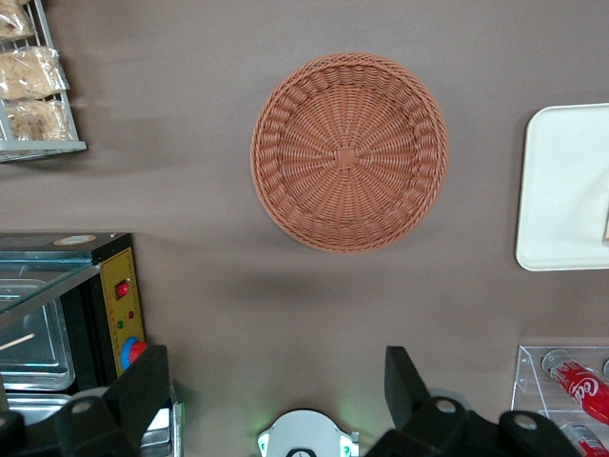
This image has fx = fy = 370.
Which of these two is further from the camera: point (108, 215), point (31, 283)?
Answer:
point (108, 215)
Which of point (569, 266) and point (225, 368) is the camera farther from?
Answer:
point (225, 368)
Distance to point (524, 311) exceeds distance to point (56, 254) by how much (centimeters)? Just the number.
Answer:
10.9
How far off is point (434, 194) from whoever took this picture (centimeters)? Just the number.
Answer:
55.2
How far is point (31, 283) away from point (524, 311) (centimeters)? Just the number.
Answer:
77.4
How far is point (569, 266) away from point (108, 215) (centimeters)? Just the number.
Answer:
80.4
